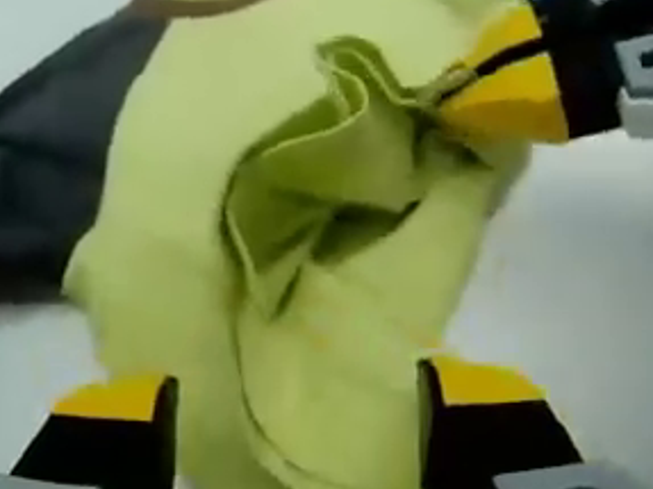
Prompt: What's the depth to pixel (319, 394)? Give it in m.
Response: roughly 0.153 meters

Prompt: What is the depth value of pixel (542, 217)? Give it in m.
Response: roughly 0.200 meters

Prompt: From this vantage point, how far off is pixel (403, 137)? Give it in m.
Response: roughly 0.179 meters

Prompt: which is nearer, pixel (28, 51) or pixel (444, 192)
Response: pixel (444, 192)

